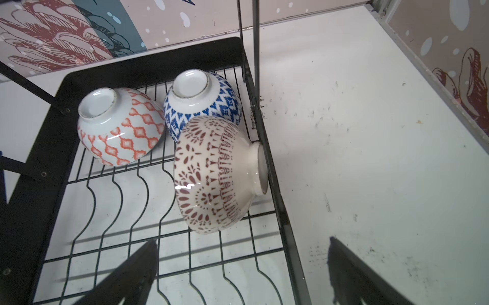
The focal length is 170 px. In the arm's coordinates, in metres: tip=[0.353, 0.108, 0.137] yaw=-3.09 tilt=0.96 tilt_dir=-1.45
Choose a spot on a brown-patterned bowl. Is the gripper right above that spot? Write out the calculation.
Brown-patterned bowl: pixel (211, 179)
Spot straight below the gripper: (253, 248)
Error right in the image ~ -0.027 m
Error up in the image ~ 0.043 m
Image right, in the arm's axes = (cos(yaw), sin(yaw)) = (cos(-3.09), sin(-3.09)) = (-0.999, -0.052)
Image up, in the arm's axes = (-sin(yaw), cos(yaw)) = (0.052, -0.999)
Move = error right * image right + error up * image up = -0.027 * (-0.999, -0.052) + 0.043 * (0.052, -0.999) = (0.029, -0.042) m
New position = tip + move = (0.353, 0.108) + (0.029, -0.042) = (0.382, 0.066) m
Distance to move = sqrt(0.029**2 + (-0.042)**2) = 0.051 m
Lined up (within 0.02 m)? 0.051 >= 0.02, so no
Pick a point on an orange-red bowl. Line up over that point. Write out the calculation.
Orange-red bowl: pixel (124, 132)
Spot straight below the gripper: (253, 248)
Error right in the image ~ -0.158 m
Error up in the image ~ 0.119 m
Image right, in the arm's axes = (cos(yaw), sin(yaw)) = (cos(-3.09), sin(-3.09)) = (-0.999, -0.052)
Image up, in the arm's axes = (-sin(yaw), cos(yaw)) = (0.052, -0.999)
Move = error right * image right + error up * image up = -0.158 * (-0.999, -0.052) + 0.119 * (0.052, -0.999) = (0.164, -0.111) m
New position = tip + move = (0.353, 0.108) + (0.164, -0.111) = (0.517, -0.003) m
Distance to move = sqrt(0.164**2 + (-0.111)**2) = 0.198 m
Lined up to begin with (within 0.02 m)? 0.198 >= 0.02, so no
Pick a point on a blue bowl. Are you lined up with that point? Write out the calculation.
Blue bowl: pixel (211, 106)
Spot straight below the gripper: (253, 248)
Error right in the image ~ -0.047 m
Error up in the image ~ 0.144 m
Image right, in the arm's axes = (cos(yaw), sin(yaw)) = (cos(-3.09), sin(-3.09)) = (-0.999, -0.052)
Image up, in the arm's axes = (-sin(yaw), cos(yaw)) = (0.052, -0.999)
Move = error right * image right + error up * image up = -0.047 * (-0.999, -0.052) + 0.144 * (0.052, -0.999) = (0.054, -0.141) m
New position = tip + move = (0.353, 0.108) + (0.054, -0.141) = (0.407, -0.033) m
Distance to move = sqrt(0.054**2 + (-0.141)**2) = 0.151 m
Lined up (within 0.02 m)? 0.151 >= 0.02, so no
